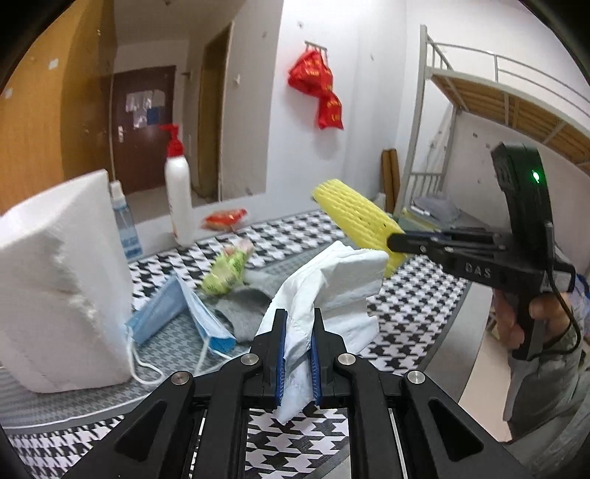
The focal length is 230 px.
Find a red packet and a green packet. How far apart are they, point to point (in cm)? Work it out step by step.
Red packet: pixel (225, 219), depth ≈ 40.1 cm
Green packet: pixel (225, 269), depth ≈ 24.8 cm
Offset across the image ≈ 9.7 cm
Depth offset = 40.1 − 24.8 = 15.3 cm
Distance = √(offset across the image² + depth offset²) = √(9.7² + 15.3²) = 18.1 cm
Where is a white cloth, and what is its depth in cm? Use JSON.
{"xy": [343, 273], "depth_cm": 13.2}
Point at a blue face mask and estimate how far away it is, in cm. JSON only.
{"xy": [158, 308], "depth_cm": 19.8}
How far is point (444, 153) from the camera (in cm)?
176.1
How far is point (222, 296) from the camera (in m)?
0.261
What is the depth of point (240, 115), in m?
1.460
